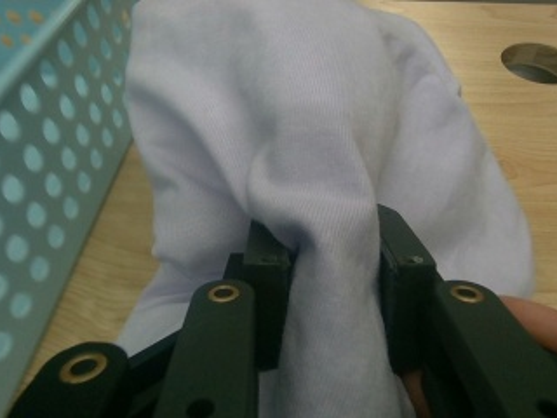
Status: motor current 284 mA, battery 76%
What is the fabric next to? A perforated basket
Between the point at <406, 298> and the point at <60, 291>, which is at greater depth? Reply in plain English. The point at <60, 291>, I'd say.
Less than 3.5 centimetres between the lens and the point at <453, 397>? no
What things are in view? Pale cloth, basket, wooden surface, gripper, part of a hand
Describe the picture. A black gripper holds a bunched-up pale fabric item above a wooden surface, with a perforated basket to the left.
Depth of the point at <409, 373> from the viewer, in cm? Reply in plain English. I'd estimate 8.0 centimetres.
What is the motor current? The motor current is 284 mA.
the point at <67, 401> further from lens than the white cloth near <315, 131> no
